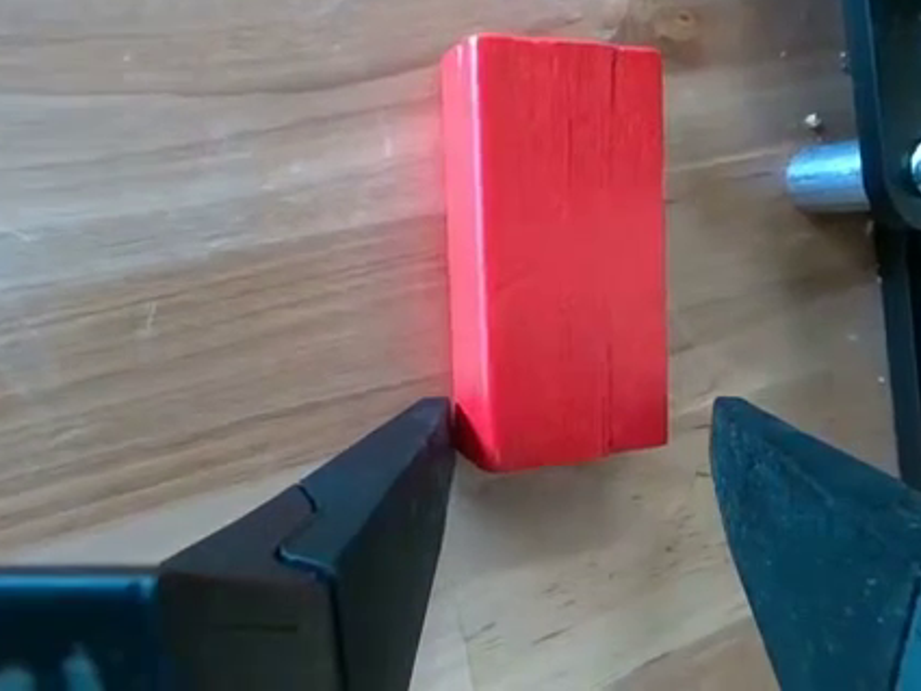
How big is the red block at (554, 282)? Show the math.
True size ≈ 6.1 cm
Edge pixels: (551, 41), (558, 465)
Size in pixels = √((558 − 551)² + (465 − 41)²) = 424 px
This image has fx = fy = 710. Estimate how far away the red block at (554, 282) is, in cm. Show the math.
Depth = focal length × true size / size in pixels = 710 × 6.1 / 424 = 10.2 cm
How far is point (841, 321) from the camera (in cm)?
14.7
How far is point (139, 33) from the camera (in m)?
0.093
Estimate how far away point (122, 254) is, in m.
0.093
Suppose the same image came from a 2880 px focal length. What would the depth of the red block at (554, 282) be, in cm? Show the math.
Depth = focal length × true size / size in pixels = 2880 × 6.1 / 424 = 41.4 cm
